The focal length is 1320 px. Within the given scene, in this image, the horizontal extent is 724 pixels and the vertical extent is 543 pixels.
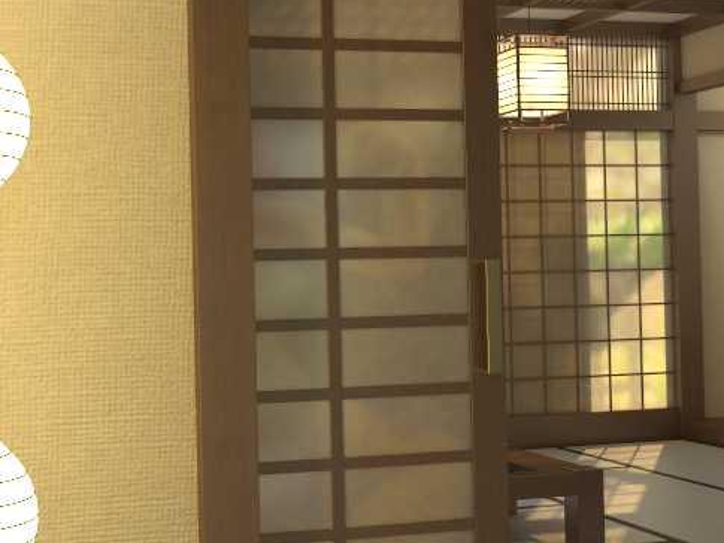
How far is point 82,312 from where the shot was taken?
10.1 ft

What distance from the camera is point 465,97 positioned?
353cm

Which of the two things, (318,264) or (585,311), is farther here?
(585,311)

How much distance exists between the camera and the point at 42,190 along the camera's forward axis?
3037mm

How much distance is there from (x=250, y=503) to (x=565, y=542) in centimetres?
329

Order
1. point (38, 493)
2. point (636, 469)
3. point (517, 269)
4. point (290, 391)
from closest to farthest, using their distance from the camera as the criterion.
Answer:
point (38, 493) → point (290, 391) → point (636, 469) → point (517, 269)

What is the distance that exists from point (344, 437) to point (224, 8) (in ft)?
3.71

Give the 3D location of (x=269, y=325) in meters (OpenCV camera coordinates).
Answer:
(-0.24, 0.14, 3.35)

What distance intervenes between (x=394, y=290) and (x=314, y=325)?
240mm

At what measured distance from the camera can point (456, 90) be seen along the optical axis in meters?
3.53

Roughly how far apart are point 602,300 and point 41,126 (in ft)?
23.0

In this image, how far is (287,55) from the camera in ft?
11.1

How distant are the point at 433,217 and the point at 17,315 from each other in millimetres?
1128

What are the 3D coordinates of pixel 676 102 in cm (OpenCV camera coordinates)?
(226, -122, 971)

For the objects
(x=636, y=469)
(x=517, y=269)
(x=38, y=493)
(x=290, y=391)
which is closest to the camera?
(x=38, y=493)

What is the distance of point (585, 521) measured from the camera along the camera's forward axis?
599cm

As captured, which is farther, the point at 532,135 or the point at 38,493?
the point at 532,135

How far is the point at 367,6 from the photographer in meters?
3.45

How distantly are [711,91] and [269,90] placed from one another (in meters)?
7.15

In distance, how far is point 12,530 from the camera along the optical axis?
2.23 metres

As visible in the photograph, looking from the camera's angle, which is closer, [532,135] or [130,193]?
[130,193]

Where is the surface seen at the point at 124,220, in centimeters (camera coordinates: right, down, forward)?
(-56, -12, 310)

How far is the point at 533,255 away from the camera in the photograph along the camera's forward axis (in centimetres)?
942
